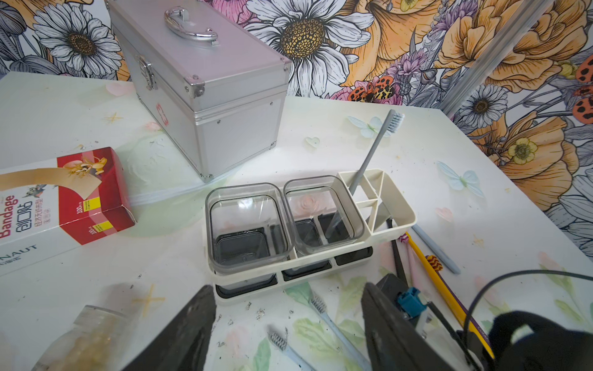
[request] Are the camera and the bench at (161, 250) separated by more than 500 mm? (Y/N)
[reply] N
[request] Distance of the toothbrush holder at (321, 266) from the lens?
[reply] 279 mm
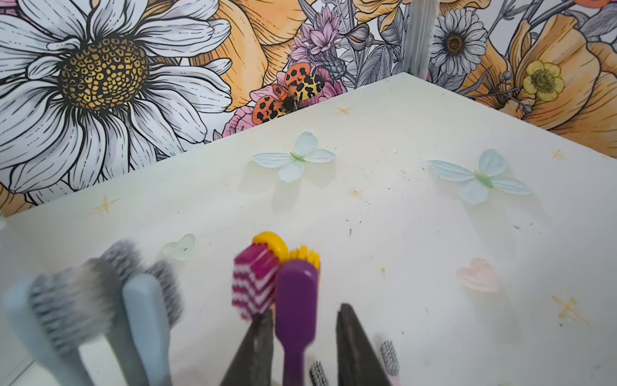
[request] Are the camera and point (398, 358) separated by more than 400 mm? (Y/N)
[reply] N
[request] Distance of point (183, 75) from the lens?
[reply] 412 mm
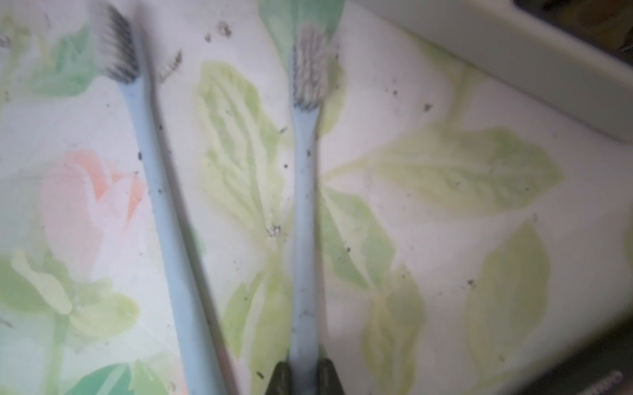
[request] Are the camera and point (565, 231) separated by more than 180 mm? (Y/N)
[reply] N
[request] Distance of the toothbrush at (305, 220) from the lens?
[reply] 90 mm
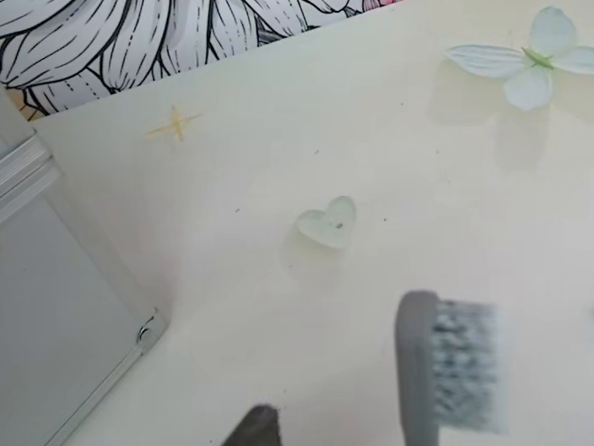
[request] Are the camera and point (245, 388) separated by more than 720 mm? (Y/N)
[reply] N
[request] Distance of point (452, 36) from the lens?
[reply] 405 mm
